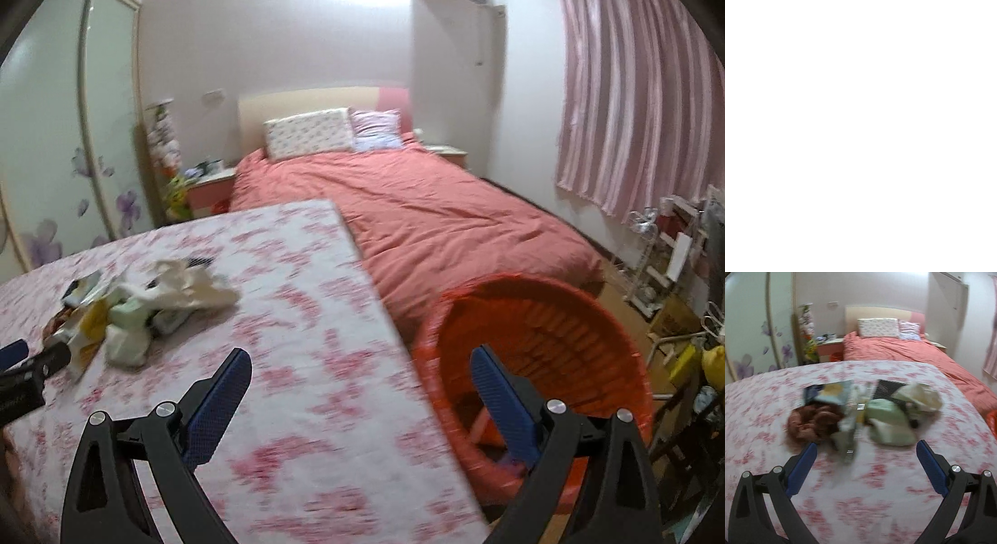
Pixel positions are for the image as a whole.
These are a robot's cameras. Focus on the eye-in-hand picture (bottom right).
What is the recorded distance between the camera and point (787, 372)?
398 mm

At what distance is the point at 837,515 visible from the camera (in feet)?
0.371

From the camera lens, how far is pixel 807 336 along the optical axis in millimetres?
1771

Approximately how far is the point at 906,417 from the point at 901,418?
1.4 centimetres

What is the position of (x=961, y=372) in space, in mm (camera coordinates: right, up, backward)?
(1089, 397, -1047)

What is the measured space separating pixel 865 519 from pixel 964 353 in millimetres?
3342

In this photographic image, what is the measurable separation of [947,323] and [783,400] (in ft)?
10.487

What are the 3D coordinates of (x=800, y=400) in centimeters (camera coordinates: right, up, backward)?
(-14.0, 1.9, -27.8)

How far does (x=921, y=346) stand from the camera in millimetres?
1605

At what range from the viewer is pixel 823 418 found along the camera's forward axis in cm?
18.3

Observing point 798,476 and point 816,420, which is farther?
point 816,420

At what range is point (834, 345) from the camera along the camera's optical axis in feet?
5.958

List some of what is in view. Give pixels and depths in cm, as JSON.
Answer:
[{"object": "brown crumpled wrapper", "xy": [813, 420], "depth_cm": 19.0}, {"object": "nightstand", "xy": [828, 345], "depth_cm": 180.9}, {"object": "pale green packet", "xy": [889, 423], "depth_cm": 20.8}, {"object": "pink flowered cloth", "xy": [847, 492], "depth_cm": 13.8}]

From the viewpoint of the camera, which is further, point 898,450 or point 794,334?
point 794,334

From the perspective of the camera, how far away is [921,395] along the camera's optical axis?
201mm

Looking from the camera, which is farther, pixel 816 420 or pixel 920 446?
pixel 816 420

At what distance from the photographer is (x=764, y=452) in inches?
6.68

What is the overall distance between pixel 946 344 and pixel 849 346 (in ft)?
7.724
